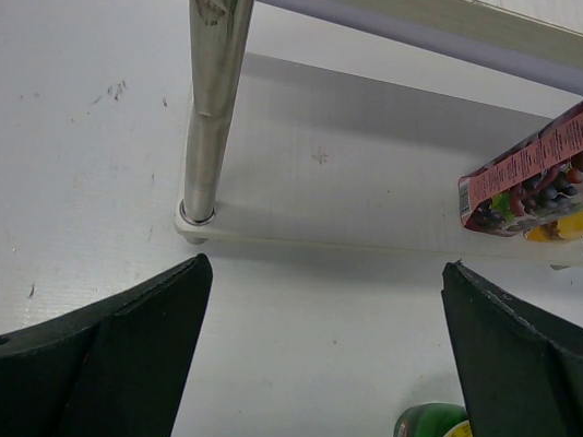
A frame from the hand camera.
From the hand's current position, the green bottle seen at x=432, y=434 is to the right.
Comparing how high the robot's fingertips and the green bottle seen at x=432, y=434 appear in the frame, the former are higher.
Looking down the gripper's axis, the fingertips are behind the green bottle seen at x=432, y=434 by 8 mm.
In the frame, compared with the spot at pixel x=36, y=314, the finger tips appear higher.
